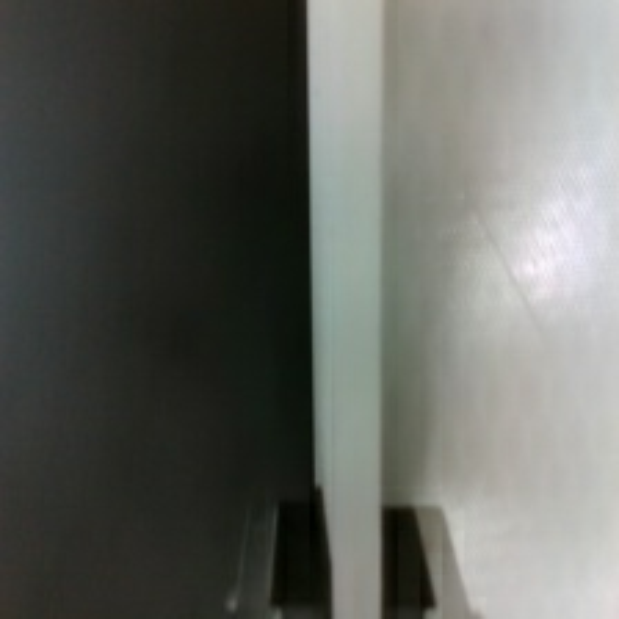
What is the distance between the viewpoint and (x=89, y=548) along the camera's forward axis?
0.418 ft

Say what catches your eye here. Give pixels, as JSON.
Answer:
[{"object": "large white plastic rimmed panel", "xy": [512, 277]}, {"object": "black worktop", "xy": [139, 277]}]

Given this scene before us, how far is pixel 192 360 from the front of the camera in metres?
0.122

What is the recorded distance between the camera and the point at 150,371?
122 millimetres

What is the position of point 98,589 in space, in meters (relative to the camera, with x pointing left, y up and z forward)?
(0.064, -0.047, 0.129)

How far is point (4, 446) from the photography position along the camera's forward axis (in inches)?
4.83

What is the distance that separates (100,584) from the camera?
12.9 cm

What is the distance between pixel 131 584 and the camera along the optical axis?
0.423ft

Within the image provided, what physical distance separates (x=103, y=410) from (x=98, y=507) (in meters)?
0.017

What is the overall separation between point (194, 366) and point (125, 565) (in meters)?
0.040

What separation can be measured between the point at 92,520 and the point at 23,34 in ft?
0.250

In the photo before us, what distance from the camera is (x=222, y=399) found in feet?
0.404

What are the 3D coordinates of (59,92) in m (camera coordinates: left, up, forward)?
(0.066, 0.031, 0.113)

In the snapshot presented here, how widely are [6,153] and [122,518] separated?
0.208 feet

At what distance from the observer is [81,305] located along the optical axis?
0.391 feet
